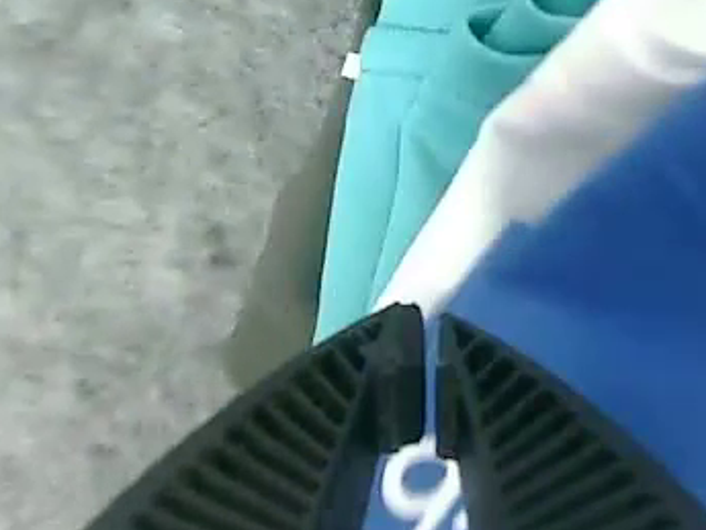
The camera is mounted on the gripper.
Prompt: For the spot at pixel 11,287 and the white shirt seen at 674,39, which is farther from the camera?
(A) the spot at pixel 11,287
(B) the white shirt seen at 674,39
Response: (A)

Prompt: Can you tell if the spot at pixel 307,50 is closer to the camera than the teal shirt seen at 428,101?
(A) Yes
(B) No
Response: (B)

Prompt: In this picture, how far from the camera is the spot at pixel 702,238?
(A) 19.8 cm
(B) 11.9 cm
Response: (B)

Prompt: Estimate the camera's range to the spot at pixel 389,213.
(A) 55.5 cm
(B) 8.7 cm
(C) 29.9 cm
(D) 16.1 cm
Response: (D)

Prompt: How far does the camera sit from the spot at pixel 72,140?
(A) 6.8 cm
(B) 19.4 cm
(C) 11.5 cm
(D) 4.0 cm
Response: (B)

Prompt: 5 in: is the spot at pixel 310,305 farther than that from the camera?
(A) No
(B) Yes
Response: (B)

